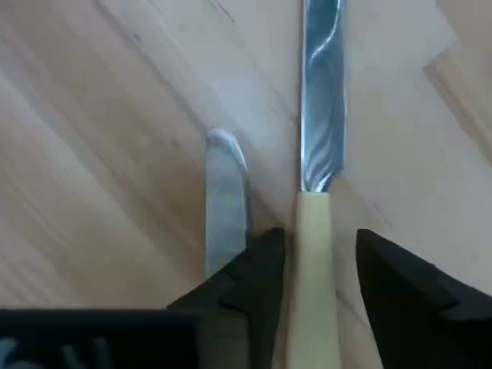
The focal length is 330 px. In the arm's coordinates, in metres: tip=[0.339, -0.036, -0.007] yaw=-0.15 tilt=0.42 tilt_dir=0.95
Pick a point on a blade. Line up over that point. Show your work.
Blade: pixel (322, 96)
Spot straight below the gripper: (324, 241)
Error right in the picture: about -0.002 m
Error up in the picture: about 0.046 m
Picture right, in the arm's axes = (cos(yaw), sin(yaw)) = (cos(-0.15), sin(-0.15)) = (0.989, -0.149)
Picture up, in the arm's axes = (-sin(yaw), cos(yaw)) = (0.149, 0.989)
Move = error right * picture right + error up * picture up = -0.002 * (0.989, -0.149) + 0.046 * (0.149, 0.989) = (0.005, 0.046) m
New position = tip + move = (0.339, -0.036) + (0.005, 0.046) = (0.344, 0.010) m
Distance to move = sqrt(0.005^2 + 0.046^2) = 0.046 m
Lined up to begin with (within 0.02 m)? 0.046 >= 0.02, so no
